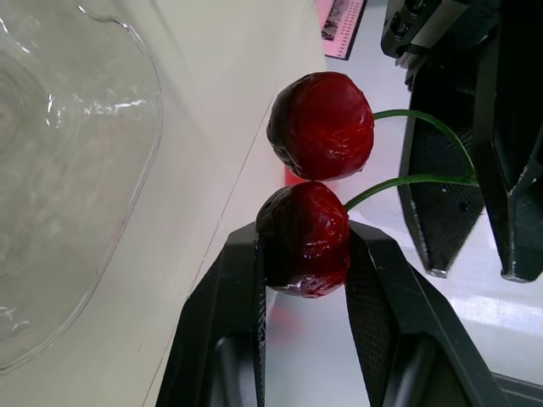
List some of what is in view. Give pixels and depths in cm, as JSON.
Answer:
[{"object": "free cherry", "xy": [323, 125], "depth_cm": 8.5}, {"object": "stem", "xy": [406, 181], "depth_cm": 10.9}]

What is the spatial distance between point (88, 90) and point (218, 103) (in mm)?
151

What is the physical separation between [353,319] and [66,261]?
0.638 ft

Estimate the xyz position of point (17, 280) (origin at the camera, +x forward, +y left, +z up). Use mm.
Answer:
(183, 142, -42)

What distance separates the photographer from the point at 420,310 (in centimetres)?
6.1

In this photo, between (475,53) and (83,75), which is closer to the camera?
(475,53)

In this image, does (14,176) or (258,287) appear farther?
(14,176)

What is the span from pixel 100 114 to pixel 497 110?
226mm

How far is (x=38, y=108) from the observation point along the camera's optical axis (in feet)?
0.607

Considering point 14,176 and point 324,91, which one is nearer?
point 324,91

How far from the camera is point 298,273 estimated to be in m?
0.081

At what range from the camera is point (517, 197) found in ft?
0.237

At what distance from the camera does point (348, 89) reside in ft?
0.284

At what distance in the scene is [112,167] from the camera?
0.234m

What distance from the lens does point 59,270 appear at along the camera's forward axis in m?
0.205

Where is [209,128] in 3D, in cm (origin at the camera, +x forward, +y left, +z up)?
(33.7, 6.5, 7.7)

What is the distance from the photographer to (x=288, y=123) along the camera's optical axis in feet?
0.287
